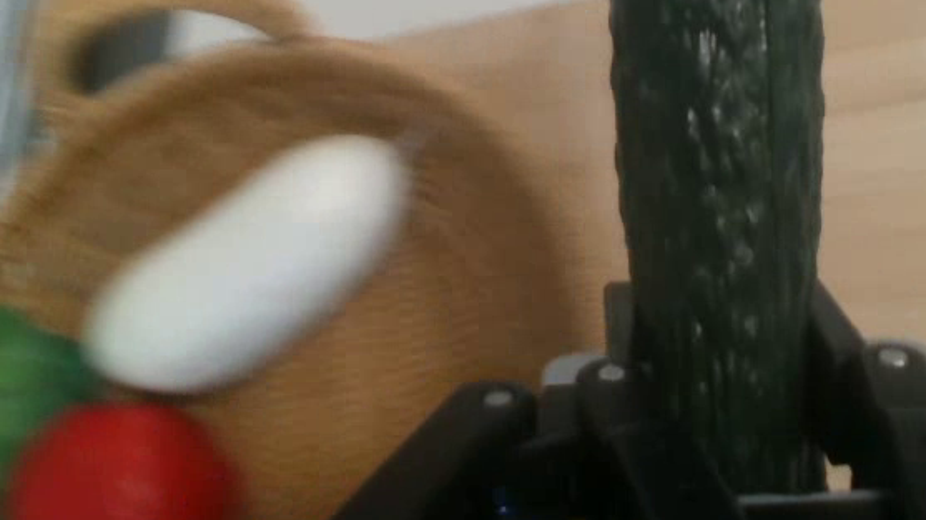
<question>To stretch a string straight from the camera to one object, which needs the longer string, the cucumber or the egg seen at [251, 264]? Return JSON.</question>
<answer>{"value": "the egg"}</answer>
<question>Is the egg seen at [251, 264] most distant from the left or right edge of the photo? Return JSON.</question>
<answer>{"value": "right"}</answer>
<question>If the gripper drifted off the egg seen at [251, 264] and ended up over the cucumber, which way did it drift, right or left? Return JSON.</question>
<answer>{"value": "right"}</answer>
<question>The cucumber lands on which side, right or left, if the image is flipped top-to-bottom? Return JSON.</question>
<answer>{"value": "right"}</answer>
